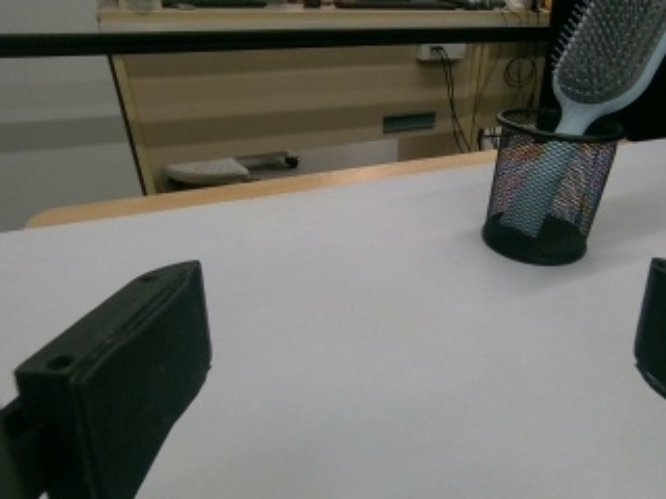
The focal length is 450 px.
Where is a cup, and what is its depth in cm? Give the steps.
Location: (552, 165)
Edge pixels: (538, 262), (559, 133)
Span in pixels = sqrt((559 - 538)**2 + (262 - 133)**2) = 131 px
Real span ~ 9.7 cm
Distance = focal length * real span / span in pixels = 450 * 9.7 / 131 = 33.3 cm
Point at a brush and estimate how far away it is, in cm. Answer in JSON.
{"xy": [619, 34], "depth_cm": 29.3}
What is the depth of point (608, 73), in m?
0.31
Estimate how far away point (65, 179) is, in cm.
123.3
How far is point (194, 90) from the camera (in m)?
1.31
